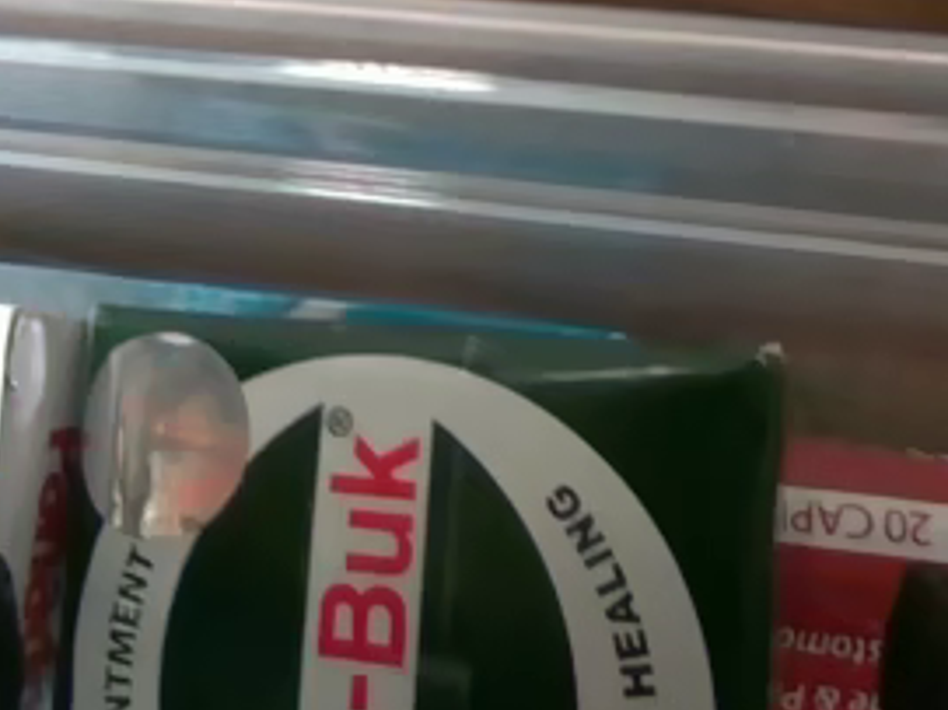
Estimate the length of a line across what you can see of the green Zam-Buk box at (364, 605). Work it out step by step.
Actual size ≈ 5.5 cm
Opposite edges: (78, 590), (766, 628)
Apparent size = √((766 − 78)² + (628 − 590)²) = 689 px
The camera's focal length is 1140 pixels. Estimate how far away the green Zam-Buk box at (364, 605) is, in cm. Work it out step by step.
Depth = focal length × actual size ÷ apparent size = 1140 × 5.5 ÷ 689 = 9.1 cm
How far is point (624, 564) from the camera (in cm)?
8.8
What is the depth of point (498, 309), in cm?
15.7
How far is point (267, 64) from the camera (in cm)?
16.7
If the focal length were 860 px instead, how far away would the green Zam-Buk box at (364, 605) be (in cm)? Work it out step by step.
Depth = focal length × actual size ÷ apparent size = 860 × 5.5 ÷ 689 = 6.9 cm
